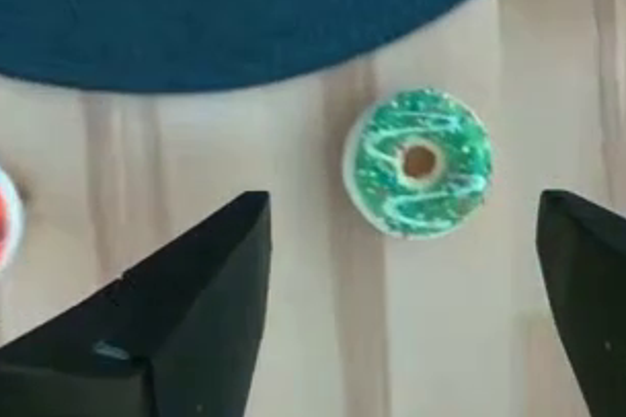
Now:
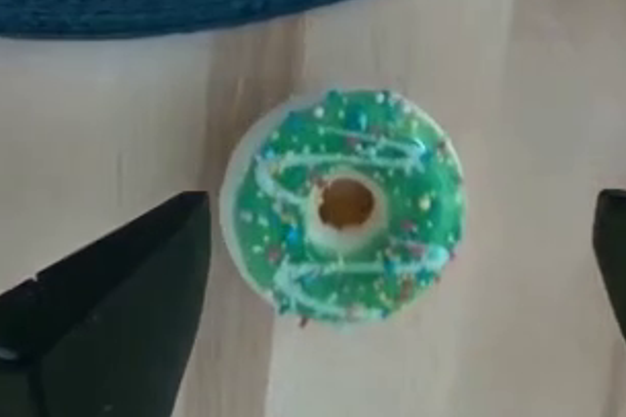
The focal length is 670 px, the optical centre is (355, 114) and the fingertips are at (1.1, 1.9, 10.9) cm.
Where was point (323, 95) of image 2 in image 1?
[395, 95]
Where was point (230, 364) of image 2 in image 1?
[360, 269]
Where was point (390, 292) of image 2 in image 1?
[455, 208]
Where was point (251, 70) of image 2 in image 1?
[349, 88]
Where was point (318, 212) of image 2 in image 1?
[403, 166]
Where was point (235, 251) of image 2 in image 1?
[355, 196]
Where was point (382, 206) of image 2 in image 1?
[440, 157]
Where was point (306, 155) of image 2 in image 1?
[391, 130]
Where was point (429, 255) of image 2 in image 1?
[474, 182]
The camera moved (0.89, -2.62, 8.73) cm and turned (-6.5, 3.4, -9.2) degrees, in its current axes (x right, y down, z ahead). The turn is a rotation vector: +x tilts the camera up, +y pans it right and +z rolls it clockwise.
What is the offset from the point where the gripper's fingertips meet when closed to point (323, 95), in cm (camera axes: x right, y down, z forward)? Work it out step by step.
Match in image 1: (395, 95)
Lens distortion: small
Corrected for the turn = (395, 95) rotated by (6.5, -3.4, 9.2) degrees = (364, 22)
Disparity in y = 22 - 95 = -73 px
Pixels from centre = 22 - 114 = -92 px
Depth = (focal length * move down - pixels from centre * move ahead) / disparity = (670 * (-2.62) - (-92) * 8.73) / (-73) = (-1755.4 - (-803.16)) / (-73) = -952.24 / (-73) = 13.0 cm
Right of the camera = (x - centre x) * depth / focal length = (323 - 355) * 13.0 / 670 = -0.6 cm
Down from the camera = (y - centre y) * depth / focal length = (95 - 114) * 13.0 / 670 = -0.4 cm
From the fingertips = (right, down, depth) - fingertips = (-0.6, -0.4, 13.0) - (1.1, 1.9, 10.9) = (-1.7, -2.3, 2.1) cm
Is that point where the fingertips would close? no
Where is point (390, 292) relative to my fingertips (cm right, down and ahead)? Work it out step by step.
Match in image 1: (455, 208)
Lens distortion: small
Corrected for the turn = (455, 208) rotated by (6.5, -3.4, 9.2) degrees = (404, 143)
Disparity in y = 143 - 292 = -149 px
Pixels from centre = 143 - 114 = 29 px
Depth = (focal length * move down - pixels from centre * move ahead) / disparity = (670 * (-2.62) - 29 * 8.73) / (-149) = (-1755.4 - 253.17) / (-149) = -2008.57 / (-149) = 13.5 cm
Right of the camera = (x - centre x) * depth / focal length = (390 - 355) * 13.5 / 670 = 0.7 cm
Down from the camera = (y - centre y) * depth / focal length = (292 - 114) * 13.5 / 670 = 3.6 cm
From the fingertips = (right, down, depth) - fingertips = (0.7, 3.6, 13.5) - (1.1, 1.9, 10.9) = (-0.4, 1.7, 2.6) cm
Is that point where the fingertips would close? no
